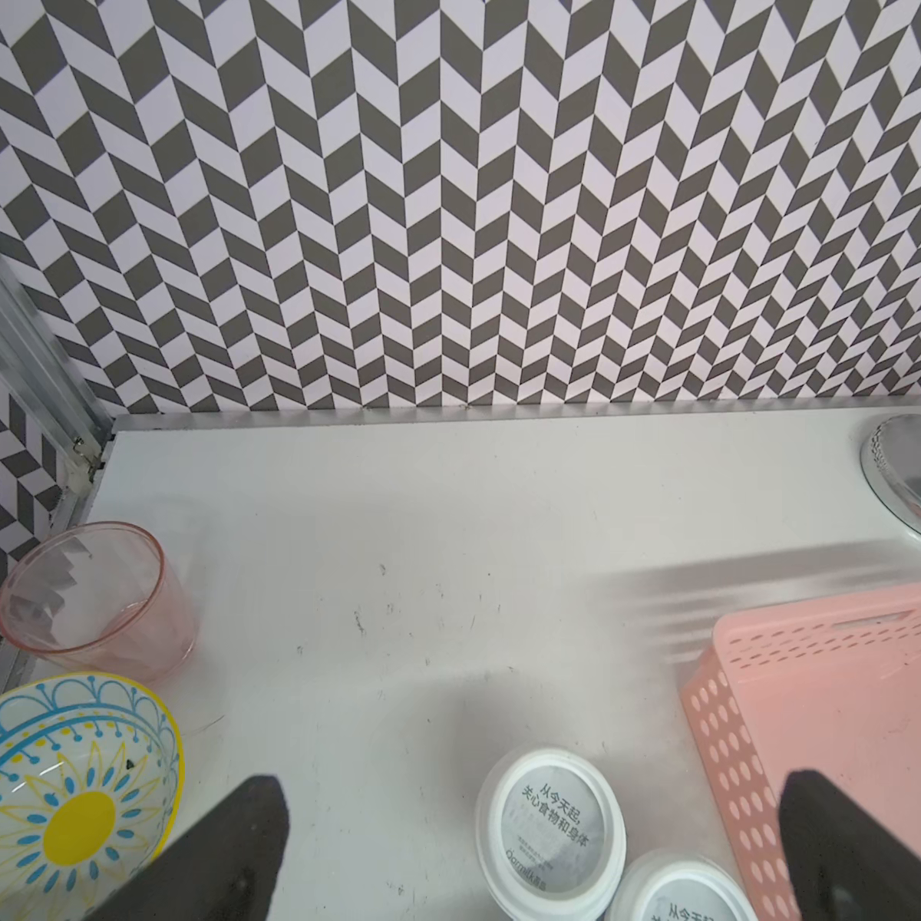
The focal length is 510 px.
Query: If the yogurt lid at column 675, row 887 were moved farther out on its current side of the gripper, which way would it go in the image, right or left?
Result: right
Query: Would turning the camera right swing it toward or away from the patterned bowl at column 30, row 807?
Result: away from
